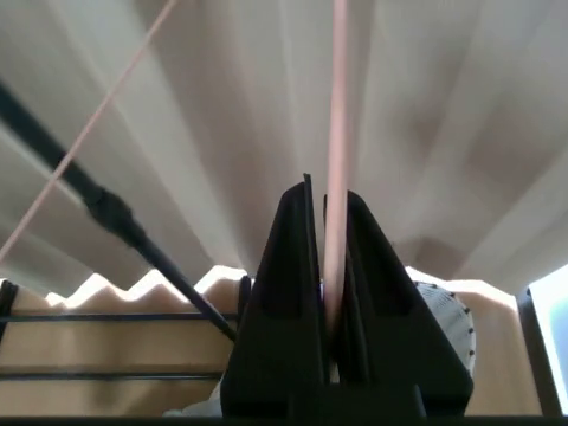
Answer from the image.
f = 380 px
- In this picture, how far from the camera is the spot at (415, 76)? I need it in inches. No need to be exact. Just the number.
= 20
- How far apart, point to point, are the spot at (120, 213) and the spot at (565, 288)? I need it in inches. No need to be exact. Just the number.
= 37
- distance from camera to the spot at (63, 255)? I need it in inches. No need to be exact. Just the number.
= 40
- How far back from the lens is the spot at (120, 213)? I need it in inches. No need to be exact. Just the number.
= 15
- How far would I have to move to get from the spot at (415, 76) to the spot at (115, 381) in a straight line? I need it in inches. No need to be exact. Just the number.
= 41
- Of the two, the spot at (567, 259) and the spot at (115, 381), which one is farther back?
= spot at (115, 381)
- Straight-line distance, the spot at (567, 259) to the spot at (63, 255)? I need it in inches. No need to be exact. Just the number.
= 48
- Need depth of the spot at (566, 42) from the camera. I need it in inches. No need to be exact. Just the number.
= 18
